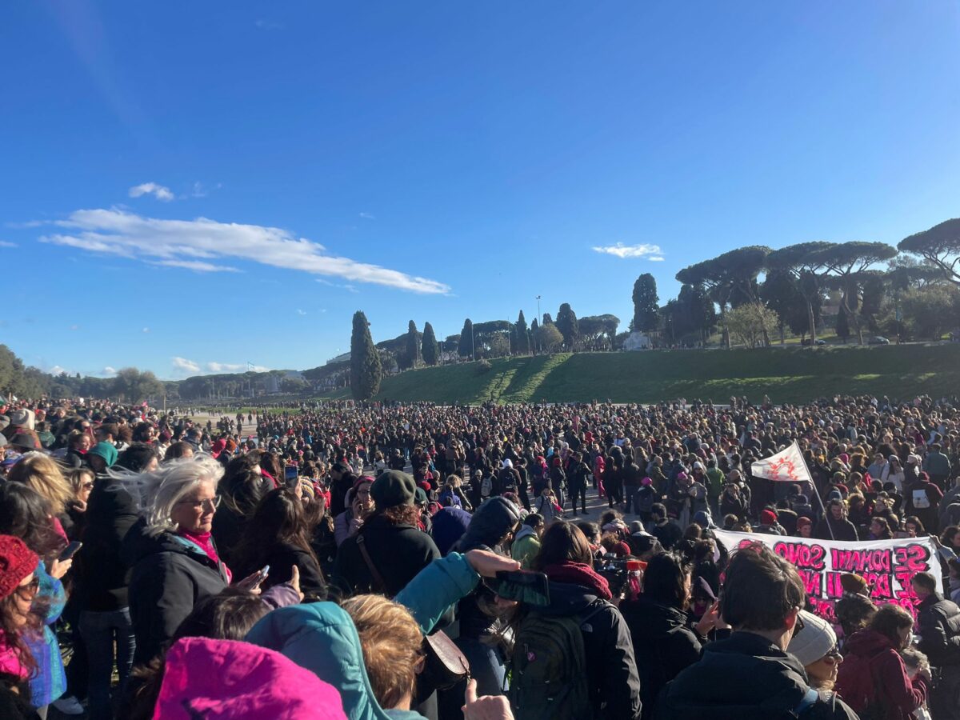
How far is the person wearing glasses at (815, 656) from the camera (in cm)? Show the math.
Edges: (815, 614), (815, 689)
True size ≈ 34.6 cm
Apparent size = 689 - 614 = 75 px
Focal length ≈ 560 px
Depth = focal length × true size / apparent size = 560 × 34.6 / 75 = 258.3 cm
